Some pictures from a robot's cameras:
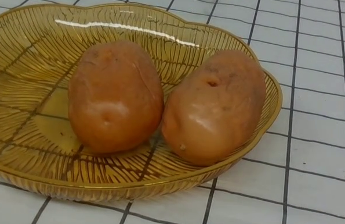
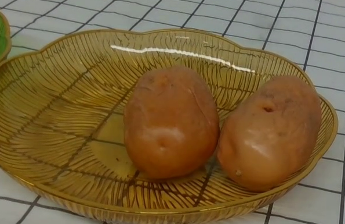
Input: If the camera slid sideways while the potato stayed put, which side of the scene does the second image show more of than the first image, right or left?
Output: left
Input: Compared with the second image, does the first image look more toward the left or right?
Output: right
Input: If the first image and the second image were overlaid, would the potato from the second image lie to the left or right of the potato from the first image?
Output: right
